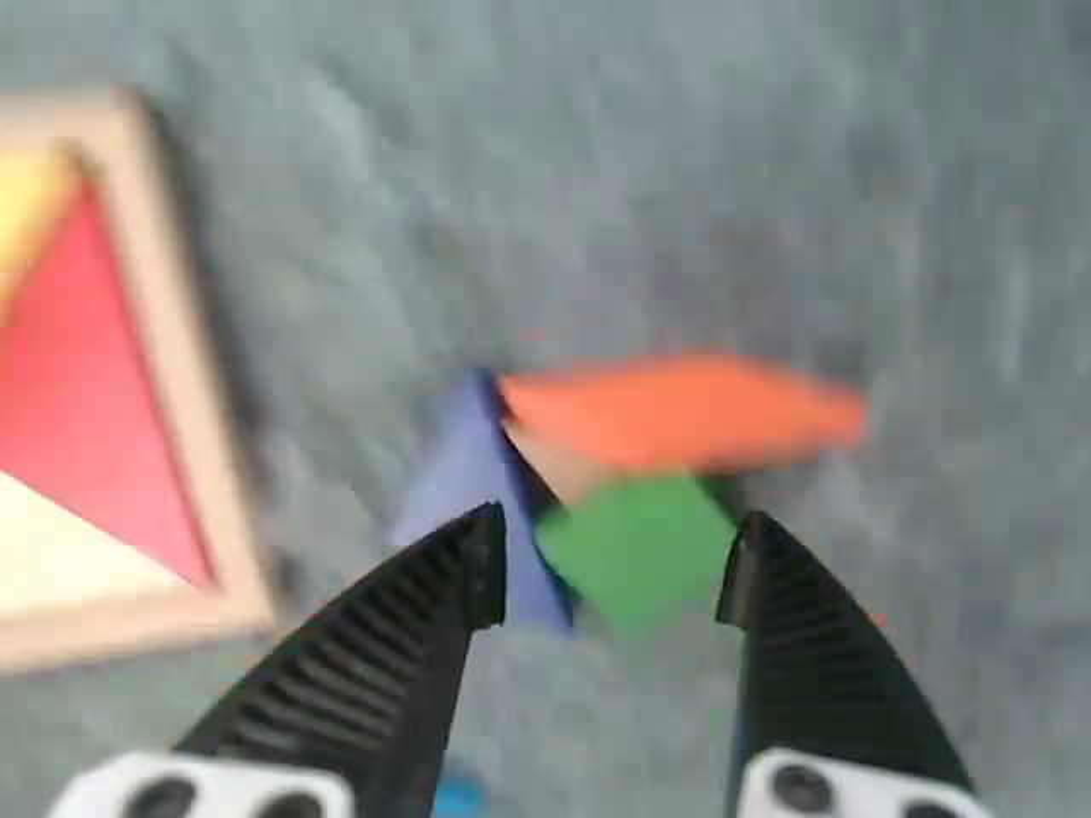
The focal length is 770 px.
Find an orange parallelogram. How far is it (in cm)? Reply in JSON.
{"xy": [682, 409], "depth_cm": 15.9}
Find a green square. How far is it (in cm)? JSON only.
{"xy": [634, 549], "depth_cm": 16.6}
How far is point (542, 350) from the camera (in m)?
0.17
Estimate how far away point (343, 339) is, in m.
0.17
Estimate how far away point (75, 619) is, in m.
0.19
